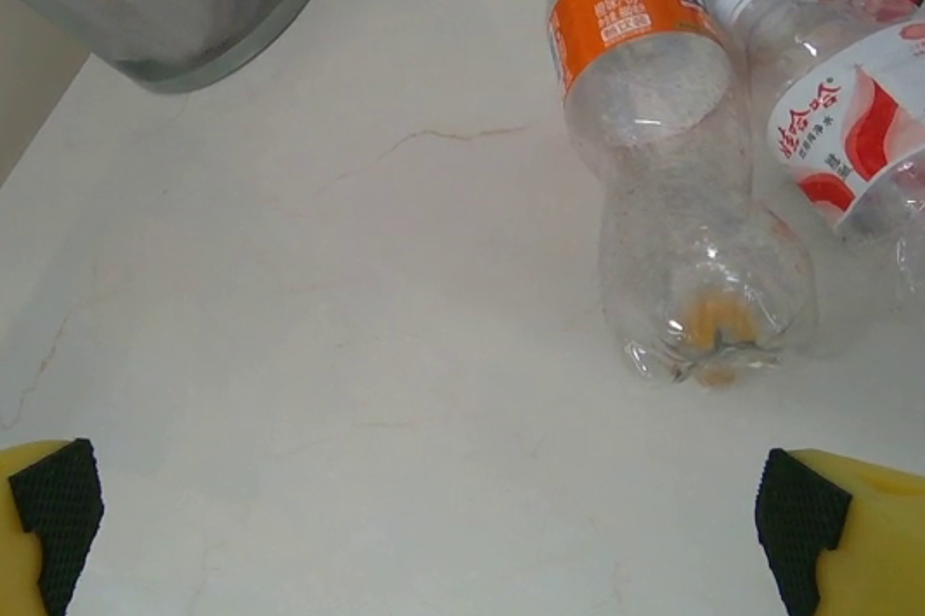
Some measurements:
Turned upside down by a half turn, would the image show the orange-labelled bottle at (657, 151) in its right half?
no
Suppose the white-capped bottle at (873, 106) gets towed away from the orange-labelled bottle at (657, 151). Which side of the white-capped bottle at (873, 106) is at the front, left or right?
right
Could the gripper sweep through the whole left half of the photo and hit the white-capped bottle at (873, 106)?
no
